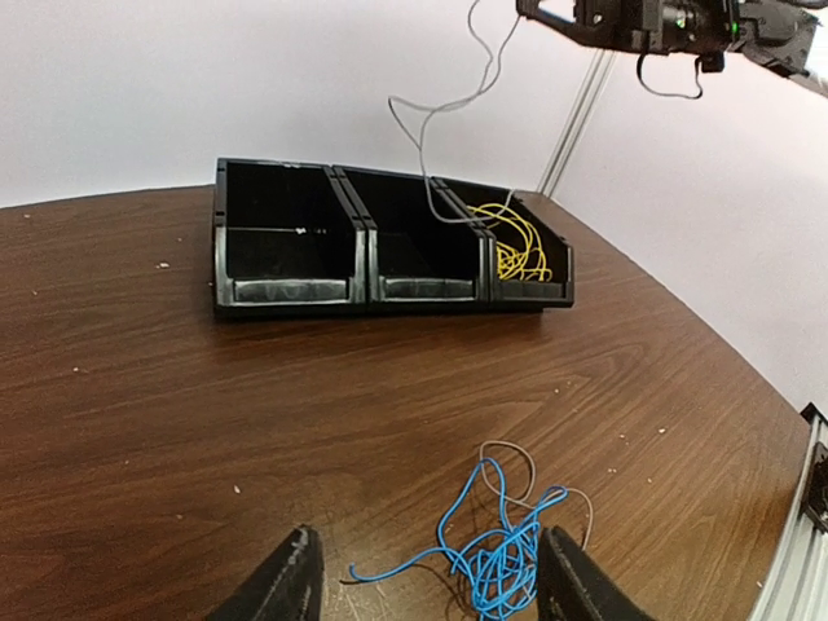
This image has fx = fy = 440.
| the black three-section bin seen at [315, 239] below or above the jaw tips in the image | above |
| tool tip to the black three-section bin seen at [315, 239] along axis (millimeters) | 388 |
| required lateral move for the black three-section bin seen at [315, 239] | left |
